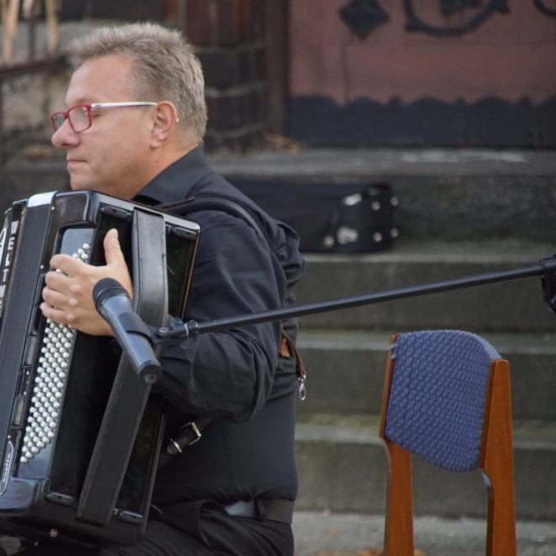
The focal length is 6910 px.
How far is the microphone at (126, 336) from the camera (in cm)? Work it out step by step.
Edges: (99, 280), (159, 377)
Actual size parallel to the image plane ≈ 16.1 cm
Size in pixels = sqrt((159 - 99)^2 + (377 - 280)^2) = 114 px
Depth = focal length * actual size / size in pixels = 6910 * 16.1 / 114 = 975.9 cm
